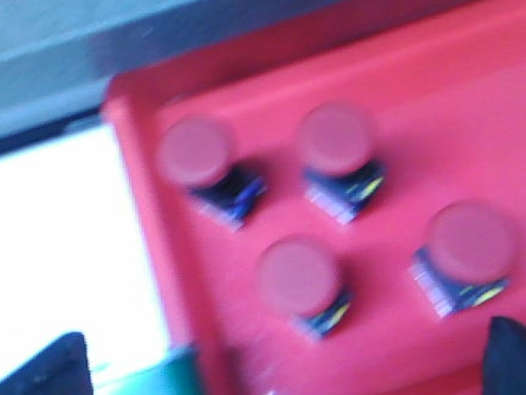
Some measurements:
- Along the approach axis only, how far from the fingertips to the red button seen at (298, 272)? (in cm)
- Approx. 13.3 centimetres.
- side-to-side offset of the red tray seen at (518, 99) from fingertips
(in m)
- 0.137 metres to the right.
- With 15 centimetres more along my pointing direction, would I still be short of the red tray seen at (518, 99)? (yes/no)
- Yes.
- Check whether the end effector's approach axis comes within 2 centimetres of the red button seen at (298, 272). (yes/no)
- No.
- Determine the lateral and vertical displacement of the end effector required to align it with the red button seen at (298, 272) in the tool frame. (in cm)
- 0.3 centimetres to the right / 4.4 centimetres down.
